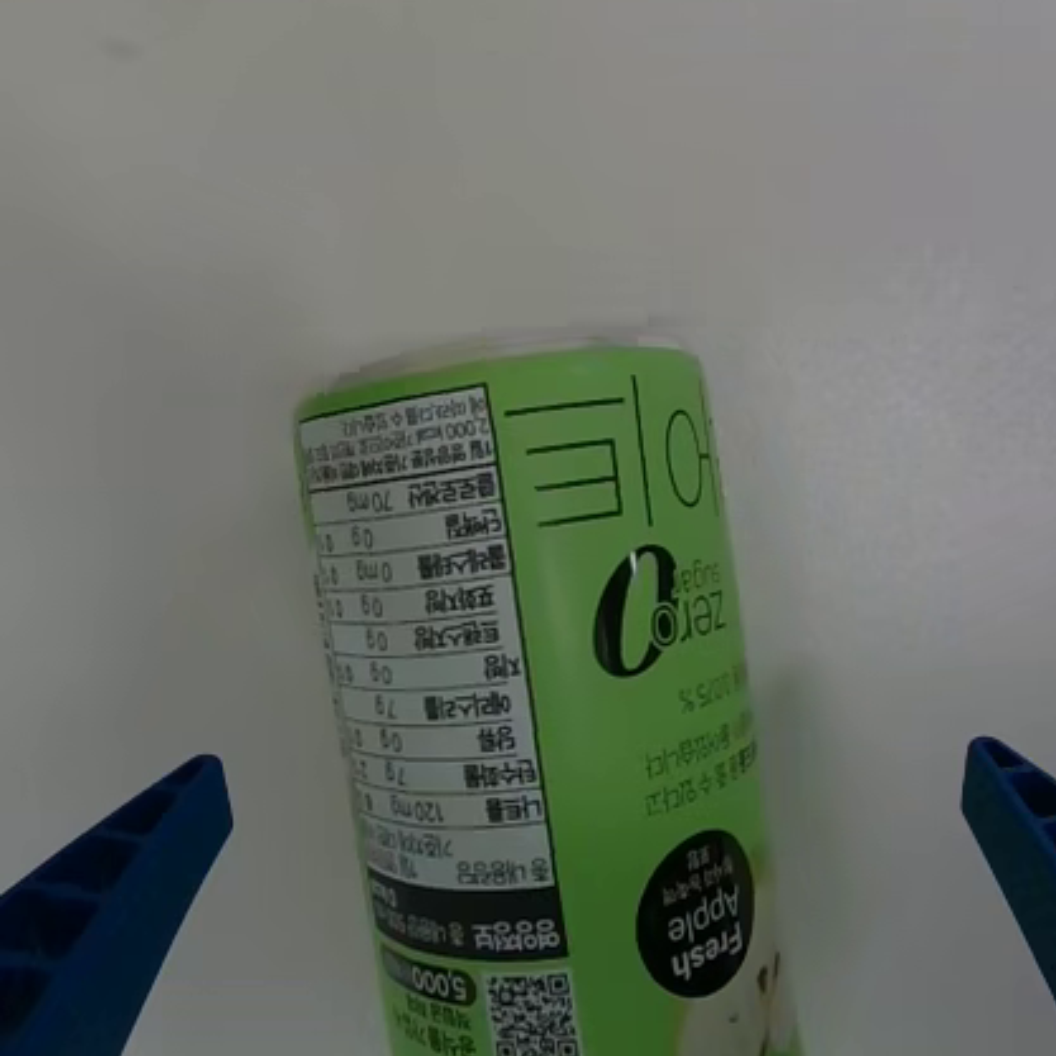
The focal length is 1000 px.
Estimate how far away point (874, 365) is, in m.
0.18
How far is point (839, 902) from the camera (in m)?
0.18
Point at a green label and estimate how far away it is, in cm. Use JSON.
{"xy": [533, 644], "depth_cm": 12.5}
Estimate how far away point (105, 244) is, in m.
0.19
